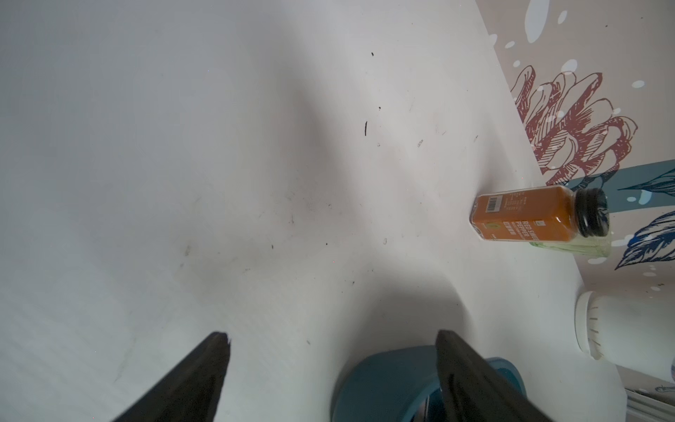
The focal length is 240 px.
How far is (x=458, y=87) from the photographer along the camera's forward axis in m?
0.31

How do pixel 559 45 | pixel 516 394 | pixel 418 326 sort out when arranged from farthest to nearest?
pixel 559 45 → pixel 418 326 → pixel 516 394

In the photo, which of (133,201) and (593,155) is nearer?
(133,201)

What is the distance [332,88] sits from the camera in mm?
201

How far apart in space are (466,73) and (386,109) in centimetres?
17.4

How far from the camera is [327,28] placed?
204 mm

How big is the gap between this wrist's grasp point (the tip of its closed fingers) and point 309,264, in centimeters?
8.3

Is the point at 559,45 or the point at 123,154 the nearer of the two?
the point at 123,154

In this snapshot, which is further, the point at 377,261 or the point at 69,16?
the point at 377,261

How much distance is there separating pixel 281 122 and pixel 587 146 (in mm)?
537

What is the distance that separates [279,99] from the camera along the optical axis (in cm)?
17.5

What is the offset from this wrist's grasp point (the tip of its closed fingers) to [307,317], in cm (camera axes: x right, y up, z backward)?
(-1.9, -2.5, -7.6)

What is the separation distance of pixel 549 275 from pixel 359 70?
18.15 inches

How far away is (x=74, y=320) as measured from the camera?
111 millimetres

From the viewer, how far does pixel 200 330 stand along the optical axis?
0.14 metres

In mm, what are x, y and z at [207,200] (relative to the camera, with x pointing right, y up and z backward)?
(-77, 3, -144)

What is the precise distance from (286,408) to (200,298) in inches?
3.59

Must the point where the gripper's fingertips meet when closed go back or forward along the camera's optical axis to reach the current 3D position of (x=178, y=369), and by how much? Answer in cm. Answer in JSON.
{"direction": "back", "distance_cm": 2.3}

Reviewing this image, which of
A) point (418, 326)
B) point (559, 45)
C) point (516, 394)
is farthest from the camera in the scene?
point (559, 45)

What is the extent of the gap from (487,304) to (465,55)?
0.31 metres

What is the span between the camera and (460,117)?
0.992ft

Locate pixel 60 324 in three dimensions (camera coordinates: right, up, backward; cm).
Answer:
(-12.6, -5.1, -10.9)

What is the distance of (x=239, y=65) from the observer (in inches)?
6.36

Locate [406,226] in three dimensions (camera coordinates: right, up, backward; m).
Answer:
(0.072, -0.019, -0.233)

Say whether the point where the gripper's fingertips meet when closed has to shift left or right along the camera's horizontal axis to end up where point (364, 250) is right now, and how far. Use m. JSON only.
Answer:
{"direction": "right", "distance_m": 0.026}

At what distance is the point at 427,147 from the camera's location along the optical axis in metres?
0.26

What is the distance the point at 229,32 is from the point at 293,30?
5.1 cm
